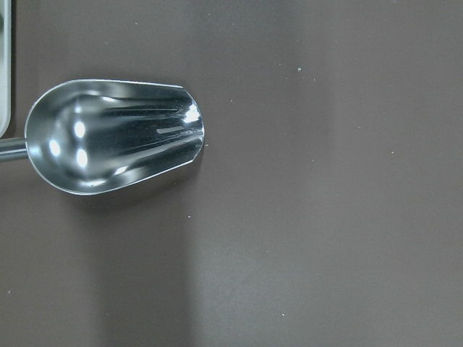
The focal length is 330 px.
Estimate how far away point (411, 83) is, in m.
0.322
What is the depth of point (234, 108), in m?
0.323
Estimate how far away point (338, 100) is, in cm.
32.3
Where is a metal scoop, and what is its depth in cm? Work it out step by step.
Position in the image: (100, 135)
Edge pixels: (25, 137), (203, 137)
Span in the image = 203 - 25 = 178 px
Physical span ≈ 15.0 cm
Distance = focal length * physical span / span in the image = 330 * 15.0 / 178 = 27.8 cm
